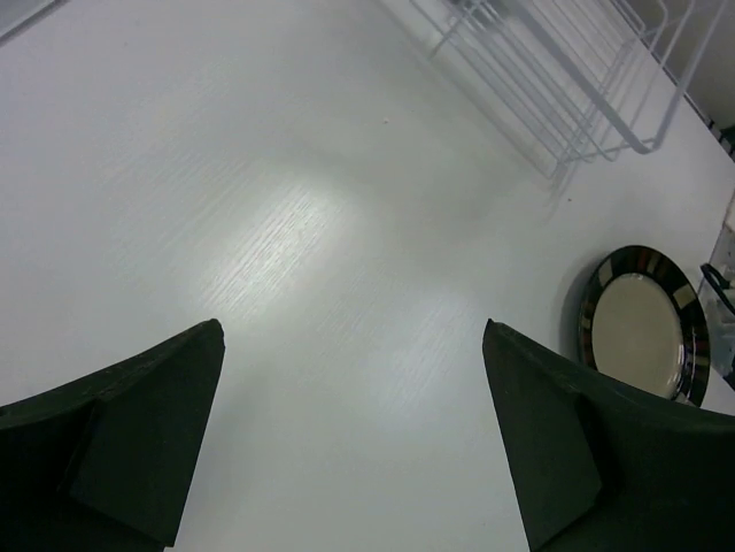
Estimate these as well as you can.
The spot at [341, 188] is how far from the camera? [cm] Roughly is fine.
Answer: 40 cm or so.
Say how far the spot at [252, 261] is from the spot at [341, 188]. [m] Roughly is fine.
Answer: It comes to 0.11 m.
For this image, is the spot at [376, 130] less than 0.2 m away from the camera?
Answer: No
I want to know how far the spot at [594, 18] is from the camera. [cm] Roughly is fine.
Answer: The depth is 58 cm.
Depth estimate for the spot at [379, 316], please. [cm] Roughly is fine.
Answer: I'd estimate 40 cm.
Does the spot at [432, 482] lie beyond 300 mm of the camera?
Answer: Yes
